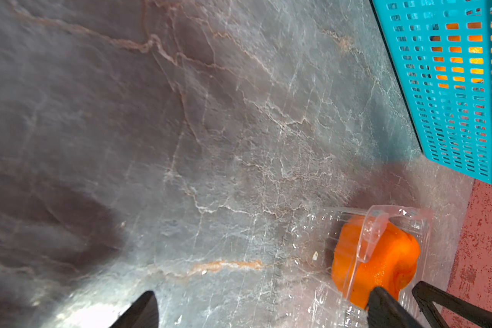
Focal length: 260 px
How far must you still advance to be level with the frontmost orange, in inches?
3.1 inches
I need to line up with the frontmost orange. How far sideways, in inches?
3.9 inches right
